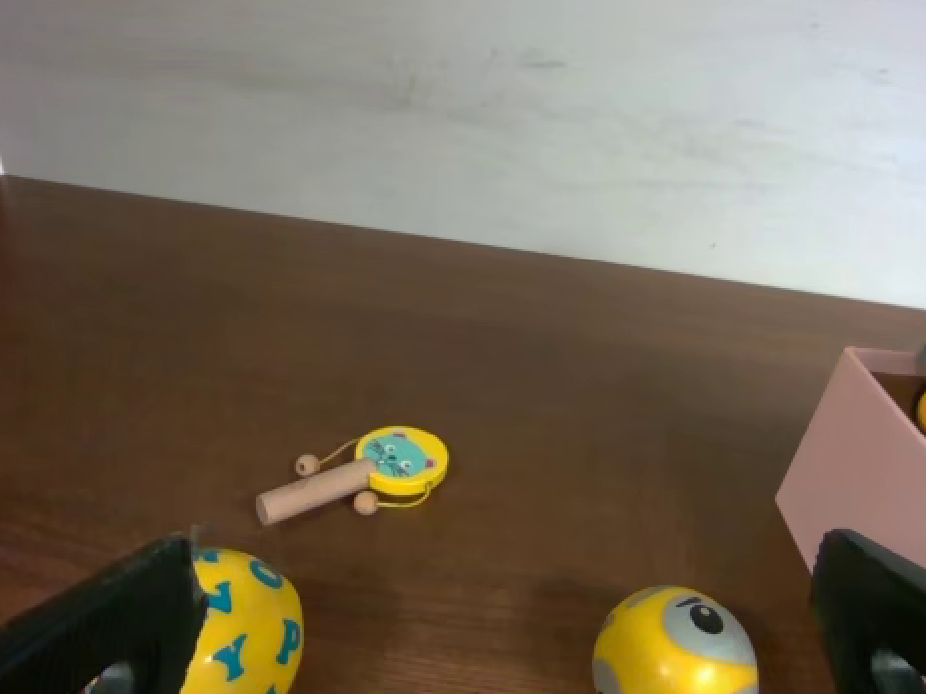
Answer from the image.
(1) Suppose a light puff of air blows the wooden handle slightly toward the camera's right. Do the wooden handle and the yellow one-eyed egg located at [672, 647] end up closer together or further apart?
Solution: closer together
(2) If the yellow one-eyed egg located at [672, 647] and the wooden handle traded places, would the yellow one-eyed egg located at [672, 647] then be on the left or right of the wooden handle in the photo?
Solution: left
